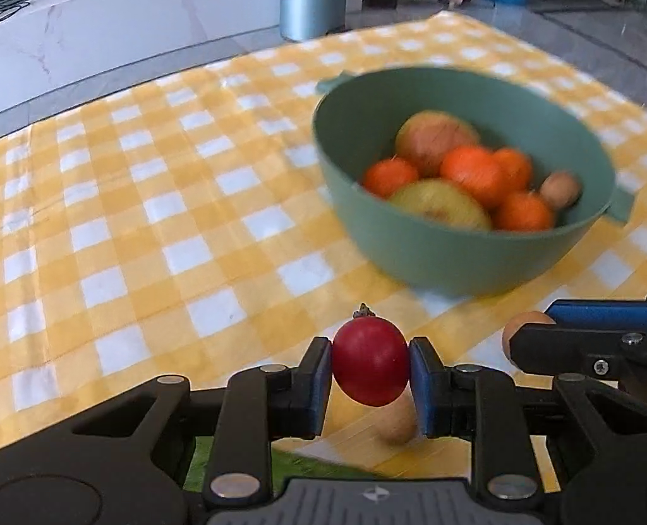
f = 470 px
What's the camera depth reading for the green bowl located at <437, 258>? Give it in centimetres. Answer: 23.2 cm
Compared with the point at <627, 413>, is the yellow checked cloth located at <121, 220> closer to the camera? Answer: no
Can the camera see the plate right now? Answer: no
